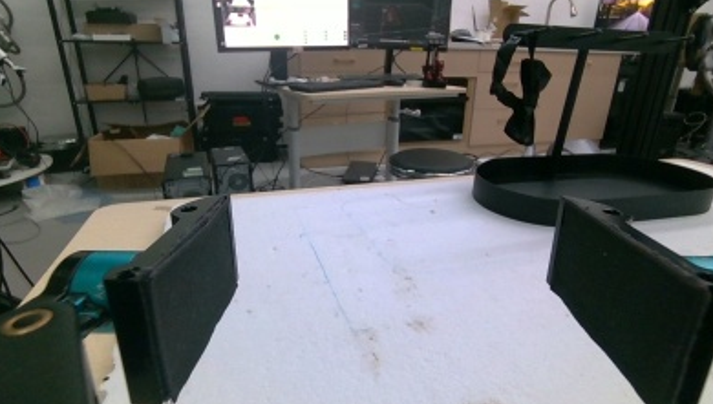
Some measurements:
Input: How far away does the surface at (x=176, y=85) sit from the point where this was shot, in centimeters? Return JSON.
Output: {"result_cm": 259}
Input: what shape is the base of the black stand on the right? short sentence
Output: It's a long oval with rounded ends and a raised rim.
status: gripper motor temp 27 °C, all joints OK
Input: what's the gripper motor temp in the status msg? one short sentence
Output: The gripper motor temp is 27 °C.
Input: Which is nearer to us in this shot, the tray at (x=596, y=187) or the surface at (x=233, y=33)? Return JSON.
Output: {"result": "tray at (x=596, y=187)"}
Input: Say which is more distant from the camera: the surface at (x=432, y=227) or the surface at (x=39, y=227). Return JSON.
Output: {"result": "surface at (x=39, y=227)"}
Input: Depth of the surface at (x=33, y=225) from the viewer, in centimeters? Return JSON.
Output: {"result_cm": 187}
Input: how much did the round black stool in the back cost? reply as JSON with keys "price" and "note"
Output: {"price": null, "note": "can't tell the price from a photo"}
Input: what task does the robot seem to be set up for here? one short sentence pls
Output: It looks like a tabletop manipulation task involving the black bow tie hanging on the stand.
